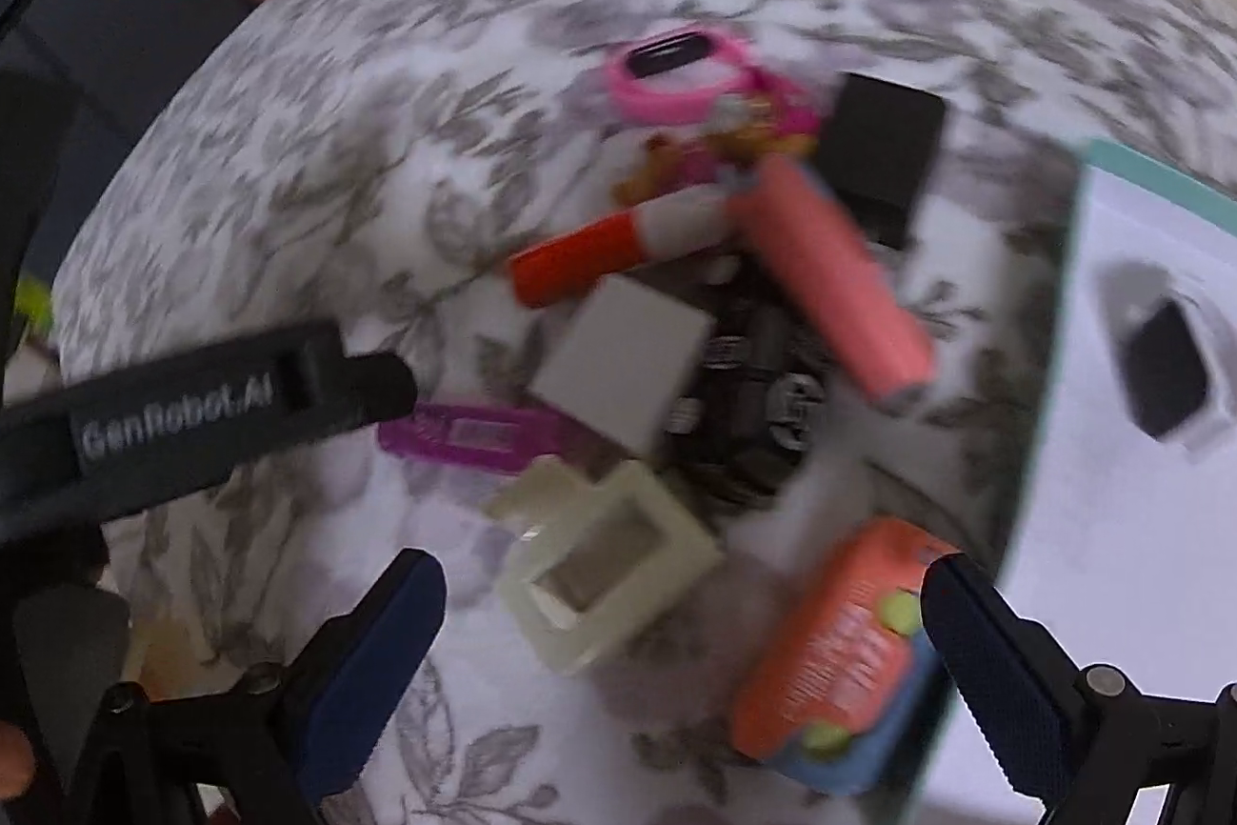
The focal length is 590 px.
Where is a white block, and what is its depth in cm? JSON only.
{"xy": [626, 367], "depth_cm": 15.8}
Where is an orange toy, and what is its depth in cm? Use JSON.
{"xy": [835, 667], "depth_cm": 12.3}
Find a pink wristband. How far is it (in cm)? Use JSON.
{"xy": [673, 88], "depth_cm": 23.0}
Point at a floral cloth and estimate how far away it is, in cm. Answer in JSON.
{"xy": [478, 762], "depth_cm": 14.5}
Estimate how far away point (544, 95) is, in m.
0.24
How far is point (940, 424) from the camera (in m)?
0.16
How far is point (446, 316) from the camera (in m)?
0.21
